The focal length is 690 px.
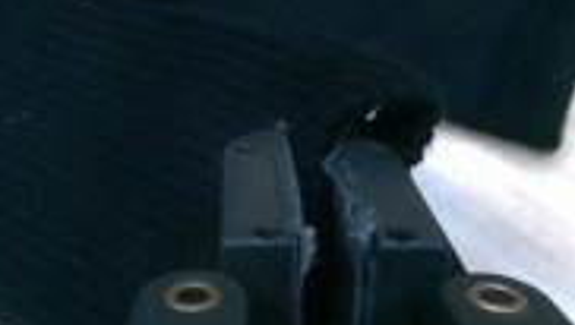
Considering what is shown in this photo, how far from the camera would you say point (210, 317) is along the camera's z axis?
6.9 cm

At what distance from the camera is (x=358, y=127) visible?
98mm

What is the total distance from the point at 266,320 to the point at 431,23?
0.437 feet

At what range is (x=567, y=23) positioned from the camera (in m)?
0.191

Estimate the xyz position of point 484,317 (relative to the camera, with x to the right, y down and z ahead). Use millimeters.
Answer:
(19, 15, 70)

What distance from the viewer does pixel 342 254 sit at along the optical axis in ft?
0.277

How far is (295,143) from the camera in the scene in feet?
0.319

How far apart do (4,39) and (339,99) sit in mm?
114

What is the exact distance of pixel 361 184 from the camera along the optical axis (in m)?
0.086

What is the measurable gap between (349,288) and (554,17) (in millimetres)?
139

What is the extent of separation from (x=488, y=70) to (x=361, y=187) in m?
0.112

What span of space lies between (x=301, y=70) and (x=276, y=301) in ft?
0.132

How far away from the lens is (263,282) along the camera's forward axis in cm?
7.7

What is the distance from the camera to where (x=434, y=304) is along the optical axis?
0.244 feet

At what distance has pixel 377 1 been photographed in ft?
0.646

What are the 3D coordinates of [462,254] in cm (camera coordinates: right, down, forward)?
(4.1, 2.1, 16.4)

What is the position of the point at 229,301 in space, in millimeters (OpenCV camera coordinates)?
(-6, 14, 71)
